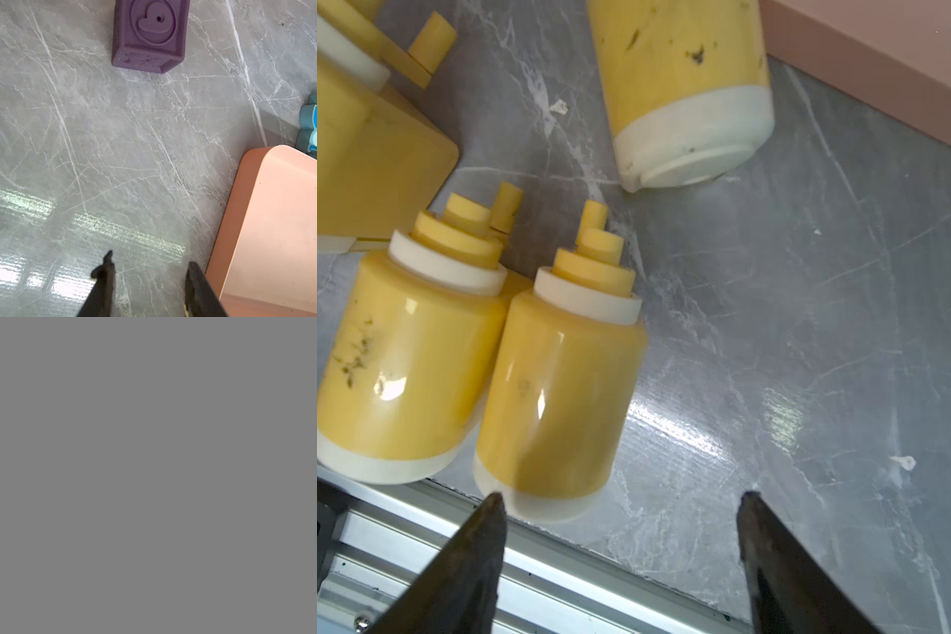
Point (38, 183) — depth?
220 mm
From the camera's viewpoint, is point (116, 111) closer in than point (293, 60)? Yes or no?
yes
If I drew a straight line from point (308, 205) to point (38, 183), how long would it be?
322 mm
